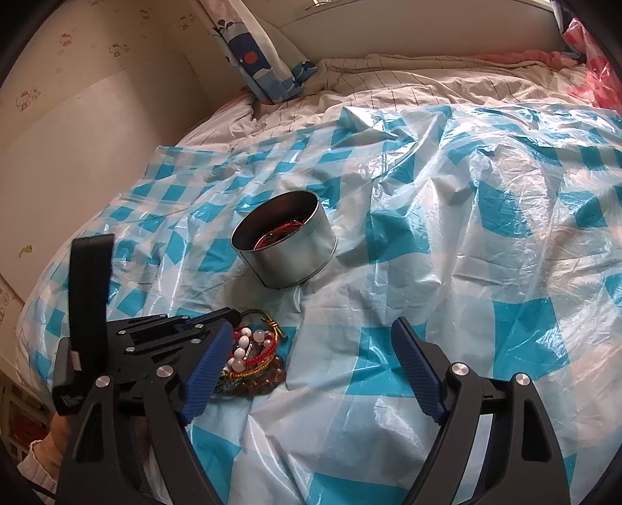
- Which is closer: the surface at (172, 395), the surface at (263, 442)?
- the surface at (172, 395)
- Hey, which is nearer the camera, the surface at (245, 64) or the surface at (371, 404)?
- the surface at (371, 404)
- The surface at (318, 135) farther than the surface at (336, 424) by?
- 0.366 m
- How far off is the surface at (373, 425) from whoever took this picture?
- 0.107 m
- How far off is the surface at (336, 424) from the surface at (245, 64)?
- 1.083 m
